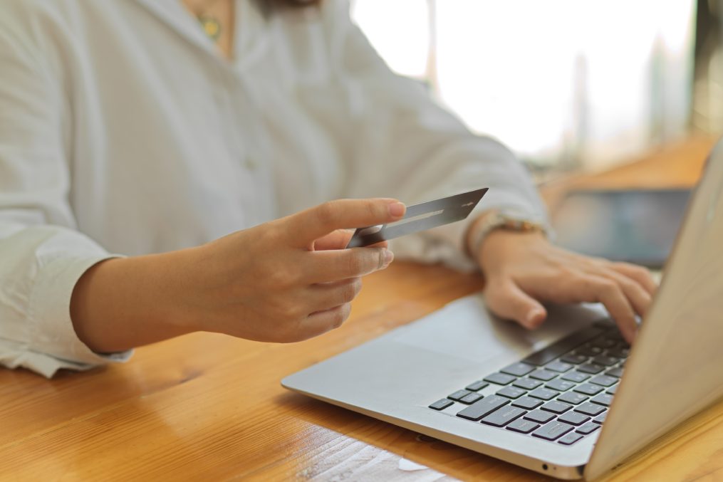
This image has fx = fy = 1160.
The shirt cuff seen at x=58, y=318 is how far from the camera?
80.0 centimeters
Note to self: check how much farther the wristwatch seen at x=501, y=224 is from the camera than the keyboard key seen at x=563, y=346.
22.8 centimeters
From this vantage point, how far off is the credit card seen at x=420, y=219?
69.3 centimeters
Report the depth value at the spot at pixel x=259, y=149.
125.4 centimeters
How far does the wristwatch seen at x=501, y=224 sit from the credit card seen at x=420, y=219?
36.2 centimeters
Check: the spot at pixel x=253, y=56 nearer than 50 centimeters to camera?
no
